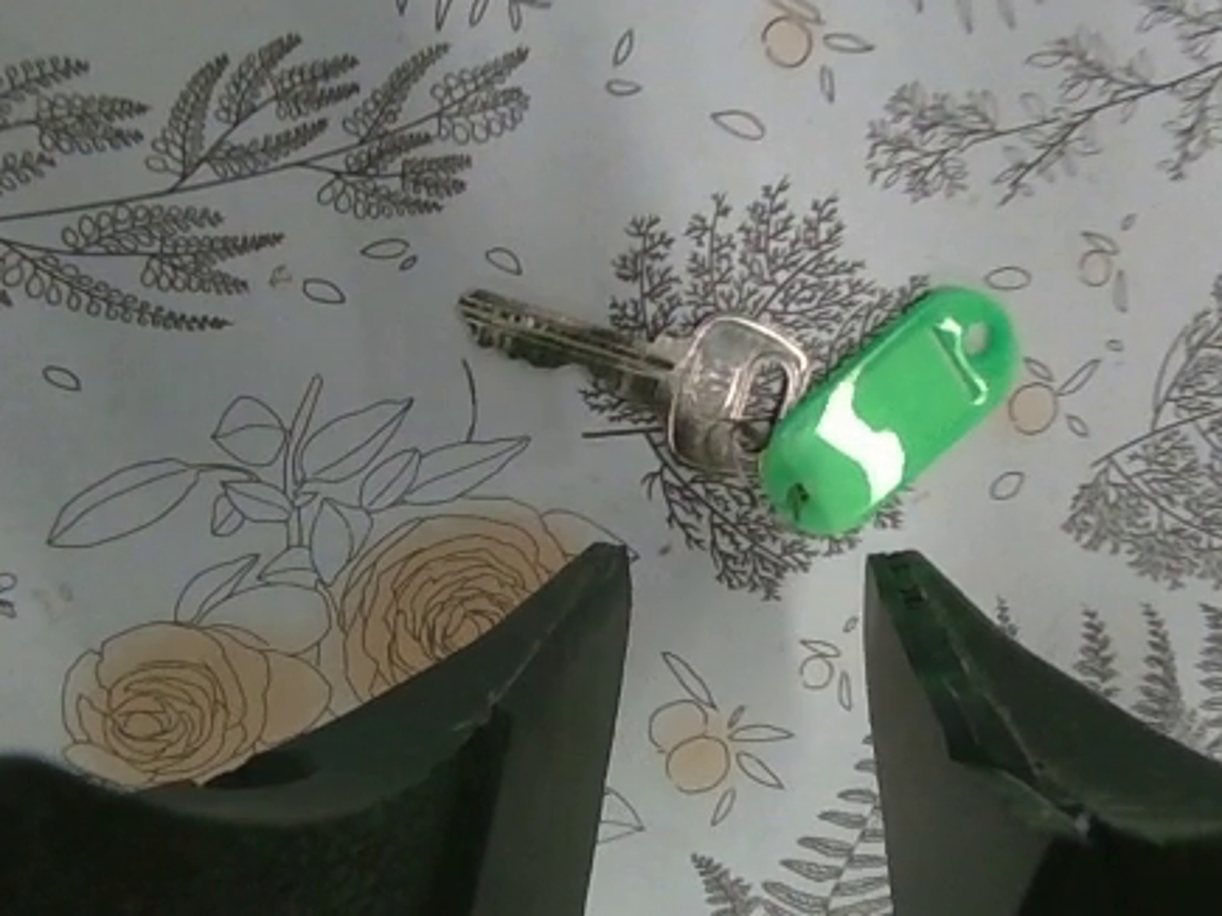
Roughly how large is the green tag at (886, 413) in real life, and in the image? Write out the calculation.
True size ≈ 5.0 cm
Opposite edges: (776, 510), (1004, 310)
Apparent size = sqrt((1004 - 776)^2 + (510 - 310)^2) = 303 px
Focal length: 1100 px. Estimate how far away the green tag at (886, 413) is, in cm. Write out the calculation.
Distance from the camera = focal length * true size / apparent size = 1100 * 5.0 / 303 = 18.2 cm
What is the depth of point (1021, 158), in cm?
17.7
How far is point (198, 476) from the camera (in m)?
0.15
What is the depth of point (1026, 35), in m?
0.17
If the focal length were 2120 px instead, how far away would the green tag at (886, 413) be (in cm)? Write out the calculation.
Distance from the camera = focal length * true size / apparent size = 2120 * 5.0 / 303 = 35.0 cm
